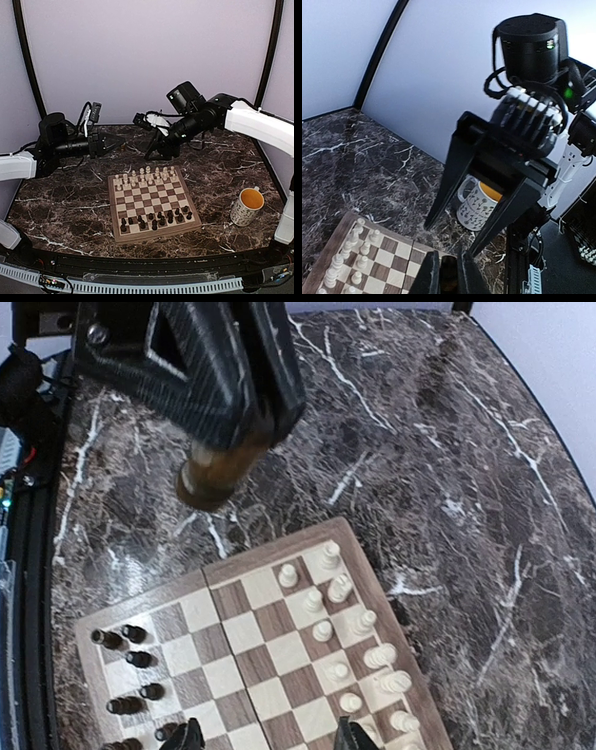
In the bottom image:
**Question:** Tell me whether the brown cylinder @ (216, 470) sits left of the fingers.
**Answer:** Yep

